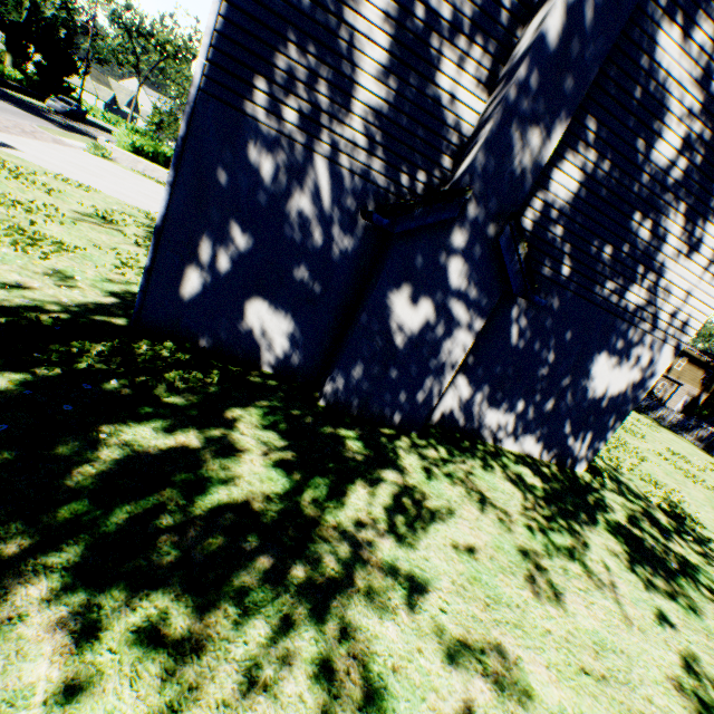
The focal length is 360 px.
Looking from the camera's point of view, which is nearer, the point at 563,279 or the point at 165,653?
the point at 165,653

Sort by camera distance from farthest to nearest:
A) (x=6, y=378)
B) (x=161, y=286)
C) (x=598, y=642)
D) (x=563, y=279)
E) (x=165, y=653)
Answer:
(x=563, y=279) > (x=161, y=286) > (x=598, y=642) > (x=6, y=378) > (x=165, y=653)

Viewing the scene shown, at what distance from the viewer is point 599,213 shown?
6207 mm

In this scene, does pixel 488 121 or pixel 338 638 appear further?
pixel 488 121

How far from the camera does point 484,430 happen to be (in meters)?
7.79

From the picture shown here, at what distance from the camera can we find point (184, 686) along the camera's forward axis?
7.19 ft

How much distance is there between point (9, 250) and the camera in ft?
20.2

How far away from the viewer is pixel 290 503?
12.7 feet

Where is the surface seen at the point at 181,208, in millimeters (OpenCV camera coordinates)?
(-2517, -2133, 5113)

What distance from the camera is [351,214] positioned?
18.2 ft

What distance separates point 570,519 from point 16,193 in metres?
14.4

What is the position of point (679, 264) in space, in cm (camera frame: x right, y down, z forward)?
(625, -178, 691)

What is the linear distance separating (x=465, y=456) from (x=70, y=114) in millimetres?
50766

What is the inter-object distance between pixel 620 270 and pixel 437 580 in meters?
6.46

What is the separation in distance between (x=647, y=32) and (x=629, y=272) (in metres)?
3.63

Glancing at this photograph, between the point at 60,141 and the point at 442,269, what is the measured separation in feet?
82.5

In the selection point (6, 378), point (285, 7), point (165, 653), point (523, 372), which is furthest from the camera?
point (523, 372)

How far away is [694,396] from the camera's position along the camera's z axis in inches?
1751

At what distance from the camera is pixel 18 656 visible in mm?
2002

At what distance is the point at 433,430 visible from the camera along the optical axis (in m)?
7.24

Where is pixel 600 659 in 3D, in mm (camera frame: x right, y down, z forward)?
(2607, 3240, 3818)

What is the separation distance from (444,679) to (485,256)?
512 cm

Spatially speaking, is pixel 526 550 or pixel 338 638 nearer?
pixel 338 638
